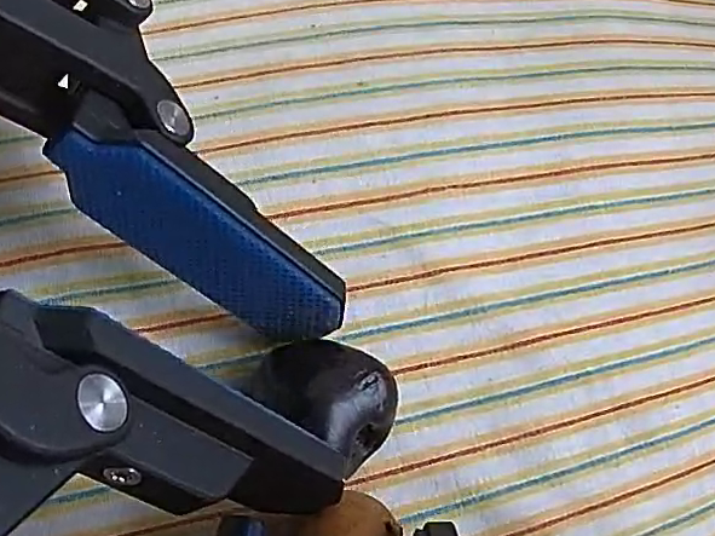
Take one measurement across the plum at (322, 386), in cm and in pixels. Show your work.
Actual size ≈ 2.4 cm
Edges: (276, 347), (386, 440)
Size in pixels = √((386 − 276)² + (440 − 347)²) = 144 px
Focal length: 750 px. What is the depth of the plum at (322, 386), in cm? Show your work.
Distance from the camera = focal length × actual size / size in pixels = 750 × 2.4 / 144 = 12.5 cm
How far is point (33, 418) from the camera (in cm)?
7.1
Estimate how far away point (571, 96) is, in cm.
17.0
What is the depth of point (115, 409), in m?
0.081
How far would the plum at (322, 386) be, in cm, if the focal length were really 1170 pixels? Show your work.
Distance from the camera = focal length × actual size / size in pixels = 1170 × 2.4 / 144 = 19.5 cm
